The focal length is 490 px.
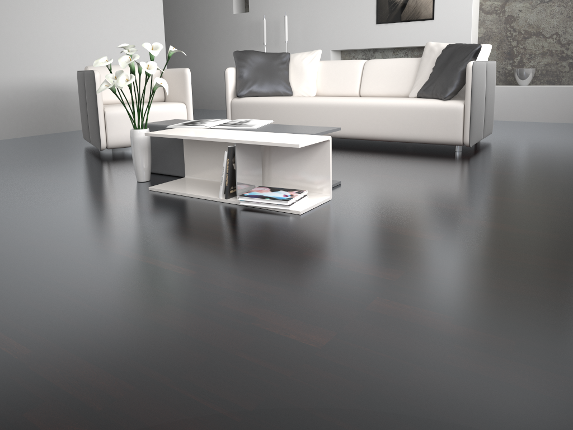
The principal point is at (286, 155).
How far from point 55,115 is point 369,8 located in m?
3.97

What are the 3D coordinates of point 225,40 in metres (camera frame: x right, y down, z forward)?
(-0.96, -1.81, 7.76)

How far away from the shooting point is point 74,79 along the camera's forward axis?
552 centimetres

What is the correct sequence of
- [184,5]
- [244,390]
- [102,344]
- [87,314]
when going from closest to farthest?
[244,390] < [102,344] < [87,314] < [184,5]

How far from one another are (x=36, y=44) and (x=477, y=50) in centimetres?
431

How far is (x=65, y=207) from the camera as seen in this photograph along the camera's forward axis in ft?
7.82

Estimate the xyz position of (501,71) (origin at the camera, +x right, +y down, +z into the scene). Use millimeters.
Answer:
(2517, -983, 5778)

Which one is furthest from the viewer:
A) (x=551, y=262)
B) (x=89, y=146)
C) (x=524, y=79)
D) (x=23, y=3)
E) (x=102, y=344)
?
(x=524, y=79)

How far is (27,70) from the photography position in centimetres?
509

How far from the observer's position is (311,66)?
4.74 metres

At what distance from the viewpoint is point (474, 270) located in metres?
1.55

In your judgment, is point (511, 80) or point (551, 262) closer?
point (551, 262)

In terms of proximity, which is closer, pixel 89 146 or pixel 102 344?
pixel 102 344

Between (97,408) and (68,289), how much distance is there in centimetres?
61

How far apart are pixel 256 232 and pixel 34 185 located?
5.39 ft

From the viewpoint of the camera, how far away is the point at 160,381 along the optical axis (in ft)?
3.37

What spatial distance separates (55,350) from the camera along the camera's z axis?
115cm

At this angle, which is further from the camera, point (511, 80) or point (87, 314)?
point (511, 80)

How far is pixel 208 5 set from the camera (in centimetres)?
784

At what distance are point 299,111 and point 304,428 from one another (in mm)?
3455

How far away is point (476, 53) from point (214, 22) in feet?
17.0

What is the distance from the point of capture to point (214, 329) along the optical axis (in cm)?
123

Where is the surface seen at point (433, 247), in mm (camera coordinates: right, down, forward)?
(521, 326, 1746)
